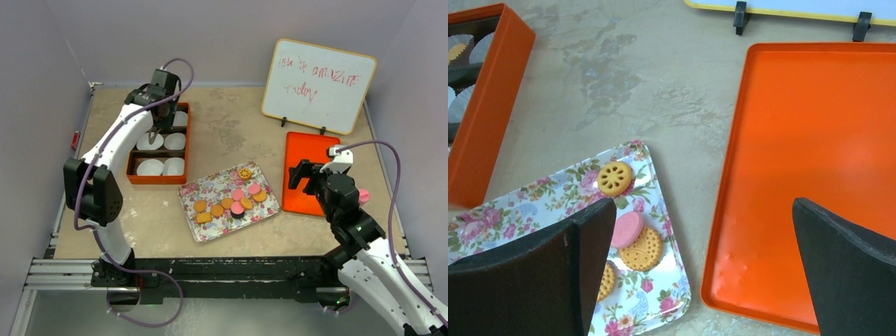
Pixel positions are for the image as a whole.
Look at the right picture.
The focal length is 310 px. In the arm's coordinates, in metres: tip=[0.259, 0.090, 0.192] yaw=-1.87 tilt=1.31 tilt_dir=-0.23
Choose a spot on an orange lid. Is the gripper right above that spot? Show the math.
Orange lid: at (831, 161)
Where the gripper would land: (747, 255)
Error right in the image ~ 0.095 m
Error up in the image ~ 0.096 m
Image right, in the arm's axes = (cos(yaw), sin(yaw)) = (cos(-1.87), sin(-1.87)) = (-0.295, -0.956)
Image up, in the arm's axes = (-sin(yaw), cos(yaw)) = (0.956, -0.295)
Move = error right * image right + error up * image up = 0.095 * (-0.295, -0.956) + 0.096 * (0.956, -0.295) = (0.064, -0.119) m
Goal = tip + move = (0.259, 0.090) + (0.064, -0.119) = (0.323, -0.029) m
Distance to move = sqrt(0.064**2 + (-0.119)**2) = 0.135 m
Lined up (within 0.02 m)? 0.135 >= 0.02, so no
